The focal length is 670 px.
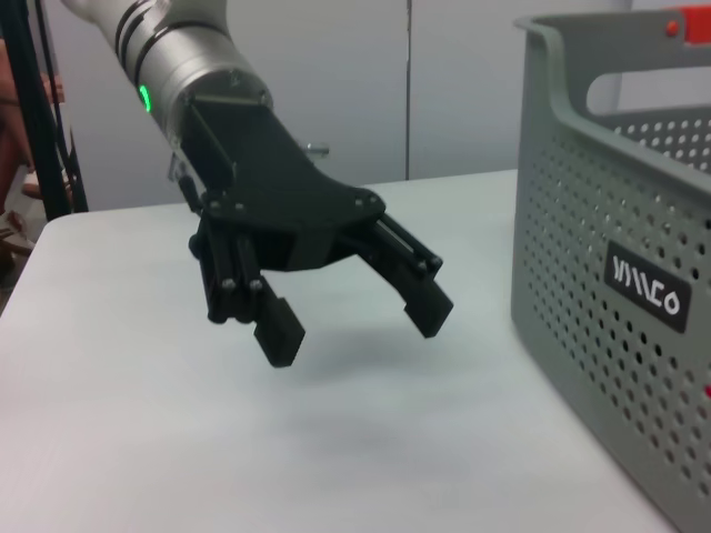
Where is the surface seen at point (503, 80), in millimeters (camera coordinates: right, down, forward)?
(167, -225, 801)

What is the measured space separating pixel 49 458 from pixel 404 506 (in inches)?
7.48

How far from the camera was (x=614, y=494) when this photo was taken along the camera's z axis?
0.324m

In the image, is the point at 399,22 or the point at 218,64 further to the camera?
the point at 399,22

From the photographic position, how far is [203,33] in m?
0.366

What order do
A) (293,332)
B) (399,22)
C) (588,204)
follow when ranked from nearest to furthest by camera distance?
(293,332), (588,204), (399,22)

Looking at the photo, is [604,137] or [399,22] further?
[399,22]

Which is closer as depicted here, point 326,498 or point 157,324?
point 326,498

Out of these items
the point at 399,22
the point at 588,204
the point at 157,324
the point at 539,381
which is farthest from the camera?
the point at 399,22

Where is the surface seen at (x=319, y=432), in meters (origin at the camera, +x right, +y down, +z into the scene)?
(-0.024, 0.089, 0.370)

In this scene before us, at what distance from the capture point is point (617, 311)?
313mm

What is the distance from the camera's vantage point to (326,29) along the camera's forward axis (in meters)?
0.758

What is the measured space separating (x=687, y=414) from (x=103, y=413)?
12.01 inches

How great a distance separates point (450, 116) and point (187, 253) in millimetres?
387

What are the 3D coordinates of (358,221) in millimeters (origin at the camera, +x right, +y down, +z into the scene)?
(-2, -23, 312)

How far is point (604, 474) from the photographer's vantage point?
1.100 feet

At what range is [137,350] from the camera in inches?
17.69

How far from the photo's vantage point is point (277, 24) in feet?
2.465

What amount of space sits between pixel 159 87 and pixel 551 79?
201 mm

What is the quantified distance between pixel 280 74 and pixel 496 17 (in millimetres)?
253

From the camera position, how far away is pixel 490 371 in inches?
16.34

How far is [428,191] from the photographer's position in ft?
2.301

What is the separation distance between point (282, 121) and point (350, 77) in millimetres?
95
